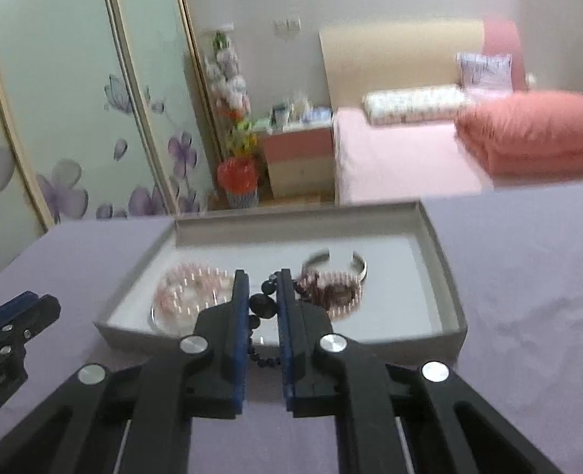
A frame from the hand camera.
The nightstand at <299, 148> is how far from the camera, in m?
Answer: 1.99 m
Depth-wise, the spot at pixel <128, 39> or the spot at pixel <51, 29>: which comes first?
Answer: the spot at pixel <51, 29>
depth of the spot at pixel <323, 233>
Give it in m.
Answer: 0.40 m
